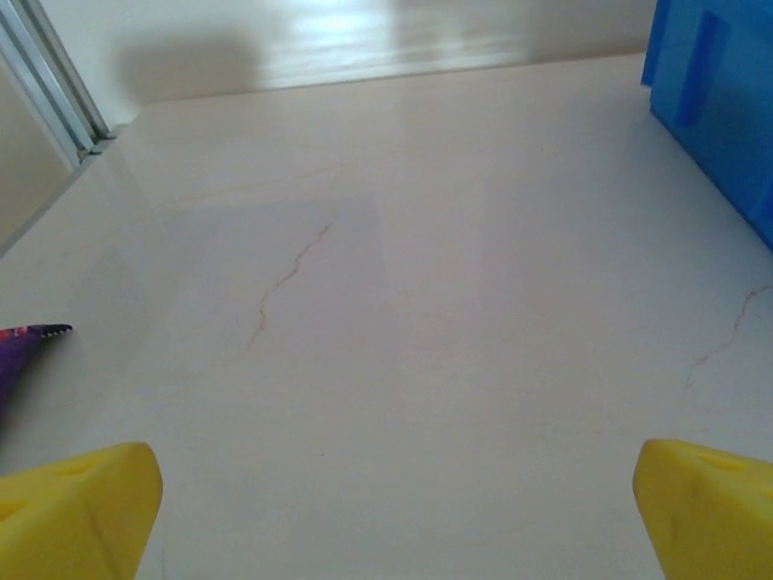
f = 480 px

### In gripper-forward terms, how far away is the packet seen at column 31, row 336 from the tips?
Something like 10.8 cm.

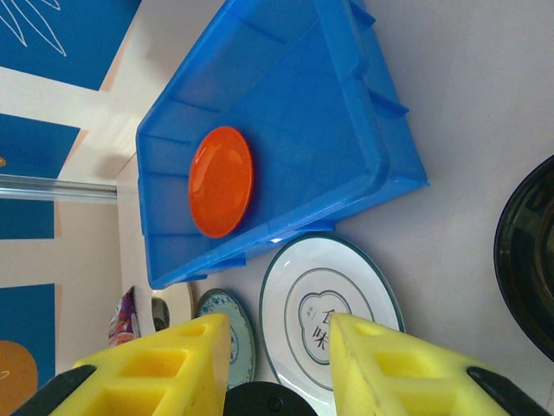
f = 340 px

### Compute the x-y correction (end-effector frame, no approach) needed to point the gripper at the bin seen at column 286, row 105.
Needs 0.8 cm right and 0.1 cm up to point at the bin seen at column 286, row 105.

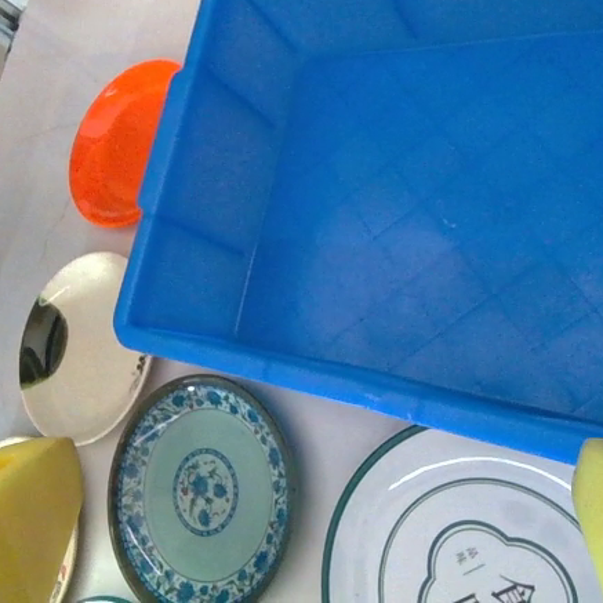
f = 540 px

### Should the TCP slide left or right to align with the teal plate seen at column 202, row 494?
For the teal plate seen at column 202, row 494, it's left.

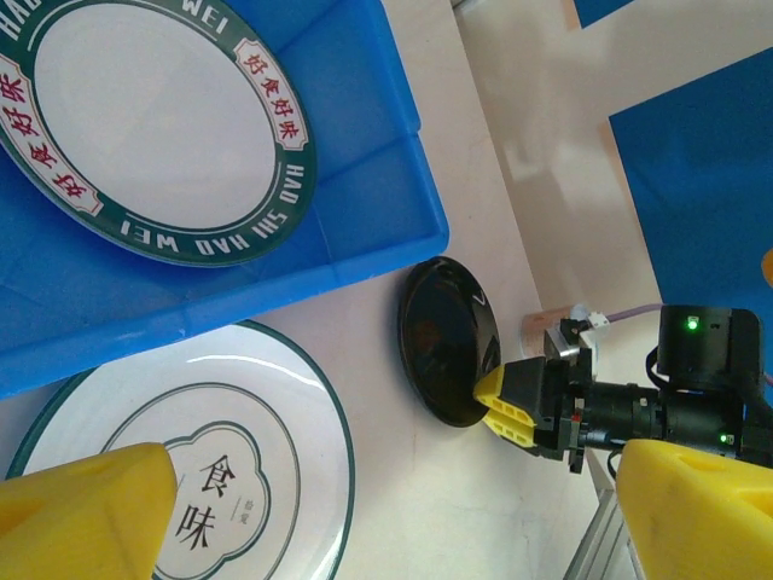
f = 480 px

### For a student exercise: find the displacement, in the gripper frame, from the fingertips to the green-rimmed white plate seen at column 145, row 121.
It's 13.4 cm left, 4.3 cm up and 19.9 cm forward.

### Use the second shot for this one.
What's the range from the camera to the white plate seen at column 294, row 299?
Somewhere near 37.3 cm.

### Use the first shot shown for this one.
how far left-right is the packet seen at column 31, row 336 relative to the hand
It's 16.0 cm left.

